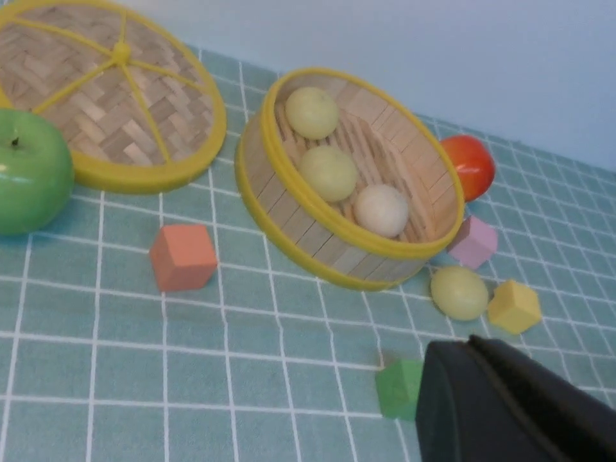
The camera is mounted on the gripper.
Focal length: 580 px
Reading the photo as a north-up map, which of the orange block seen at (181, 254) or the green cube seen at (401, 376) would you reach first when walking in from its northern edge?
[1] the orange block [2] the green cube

[1] the orange block

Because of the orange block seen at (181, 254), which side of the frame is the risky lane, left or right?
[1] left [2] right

[1] left

